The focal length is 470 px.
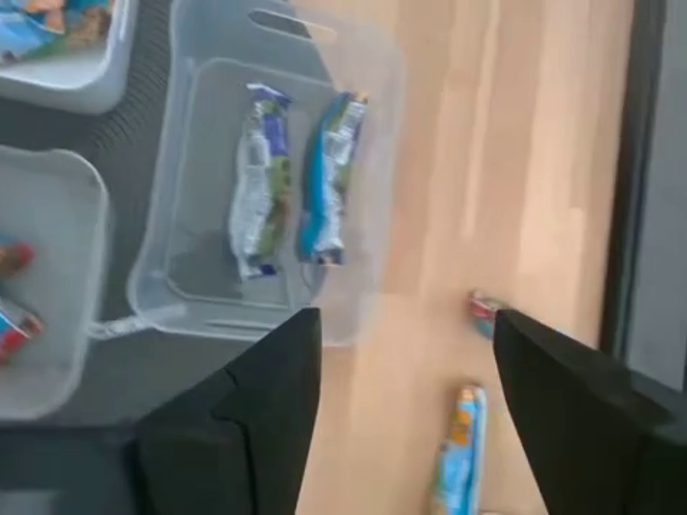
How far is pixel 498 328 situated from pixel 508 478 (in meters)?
0.382

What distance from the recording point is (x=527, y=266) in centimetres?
41.3

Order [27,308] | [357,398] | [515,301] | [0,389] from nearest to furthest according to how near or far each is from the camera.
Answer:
1. [0,389]
2. [27,308]
3. [357,398]
4. [515,301]

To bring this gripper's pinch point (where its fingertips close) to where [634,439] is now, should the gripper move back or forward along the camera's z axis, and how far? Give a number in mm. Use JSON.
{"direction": "back", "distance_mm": 50}

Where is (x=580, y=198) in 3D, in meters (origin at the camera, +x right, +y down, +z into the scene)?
(0.224, -0.056, 0.426)

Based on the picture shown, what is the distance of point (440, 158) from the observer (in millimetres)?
386

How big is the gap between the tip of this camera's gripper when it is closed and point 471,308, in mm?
306

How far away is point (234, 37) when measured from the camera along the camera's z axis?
33.7cm

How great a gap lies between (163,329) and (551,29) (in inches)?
16.49

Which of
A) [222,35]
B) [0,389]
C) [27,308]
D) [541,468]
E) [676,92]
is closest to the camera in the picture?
[541,468]

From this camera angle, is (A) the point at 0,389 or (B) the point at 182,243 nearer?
(A) the point at 0,389

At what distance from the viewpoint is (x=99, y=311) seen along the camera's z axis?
31.6 centimetres

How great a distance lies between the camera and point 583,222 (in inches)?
16.83

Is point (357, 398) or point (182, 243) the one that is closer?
point (182, 243)

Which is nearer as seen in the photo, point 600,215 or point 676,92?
point 600,215

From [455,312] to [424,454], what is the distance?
124mm

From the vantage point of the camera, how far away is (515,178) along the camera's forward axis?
407 mm

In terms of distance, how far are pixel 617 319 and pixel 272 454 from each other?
44.3 centimetres

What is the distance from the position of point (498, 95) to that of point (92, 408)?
0.404 meters

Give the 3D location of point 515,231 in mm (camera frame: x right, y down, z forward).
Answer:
(155, -24, 408)

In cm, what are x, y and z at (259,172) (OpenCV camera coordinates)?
(-5.8, -5.9, 31.9)

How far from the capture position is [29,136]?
30.3cm

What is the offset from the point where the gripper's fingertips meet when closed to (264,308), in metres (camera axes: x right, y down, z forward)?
(-0.073, 0.020, 0.237)

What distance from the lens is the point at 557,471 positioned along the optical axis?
7.8 cm

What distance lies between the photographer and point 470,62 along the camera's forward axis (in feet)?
1.285

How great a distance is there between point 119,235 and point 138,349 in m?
0.081

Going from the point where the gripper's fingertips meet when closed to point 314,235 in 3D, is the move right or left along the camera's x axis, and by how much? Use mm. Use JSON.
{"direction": "left", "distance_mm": 34}
